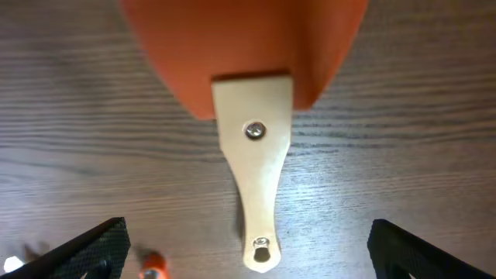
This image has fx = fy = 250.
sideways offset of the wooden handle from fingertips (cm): right 0.3
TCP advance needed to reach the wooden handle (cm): 3.6
